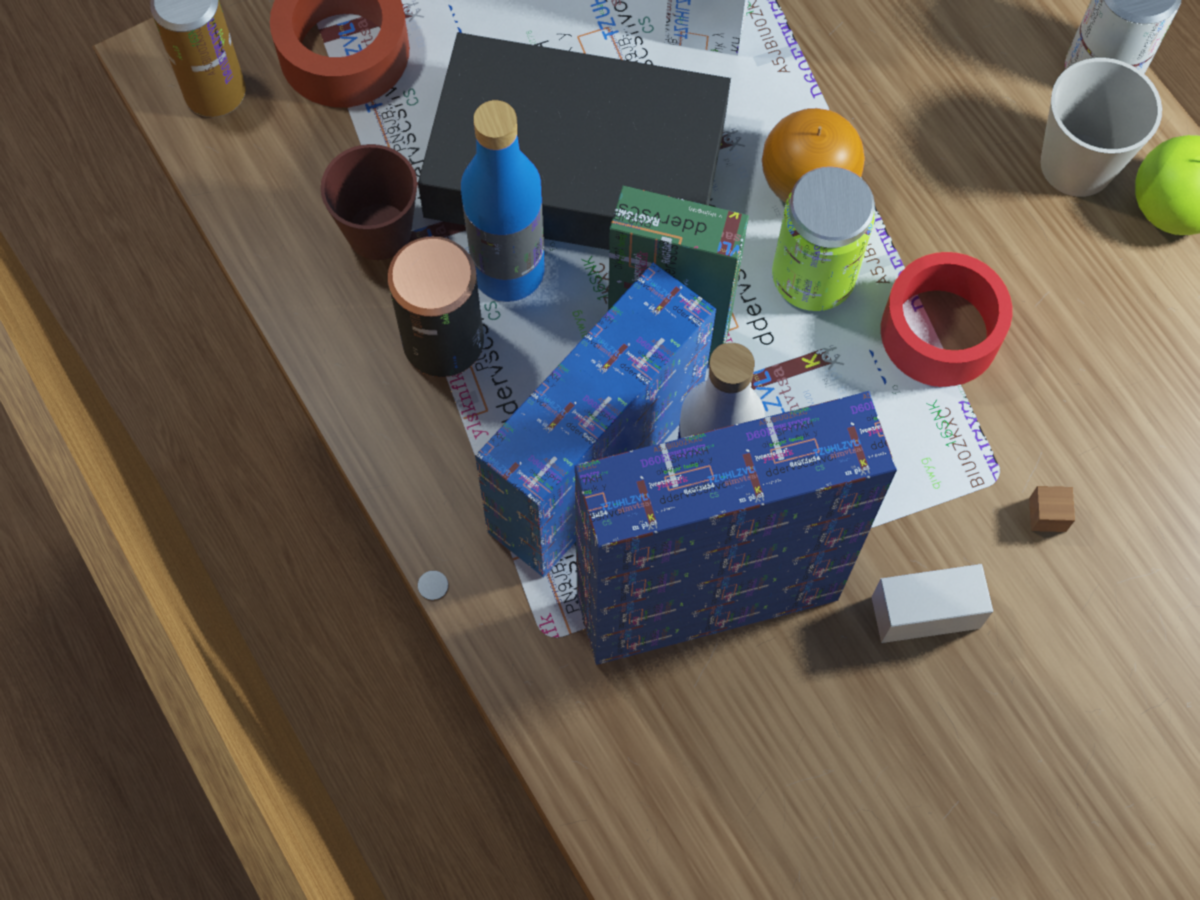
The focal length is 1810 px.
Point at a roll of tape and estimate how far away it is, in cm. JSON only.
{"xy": [344, 72], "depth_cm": 150.0}
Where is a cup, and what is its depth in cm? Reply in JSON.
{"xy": [1098, 119], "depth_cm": 151.4}
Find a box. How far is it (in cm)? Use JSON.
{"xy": [726, 525], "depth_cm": 113.2}
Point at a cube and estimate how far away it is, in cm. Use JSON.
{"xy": [1052, 509], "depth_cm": 138.7}
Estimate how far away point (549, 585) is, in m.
1.390
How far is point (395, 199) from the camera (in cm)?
149.3
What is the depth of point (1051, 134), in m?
1.463
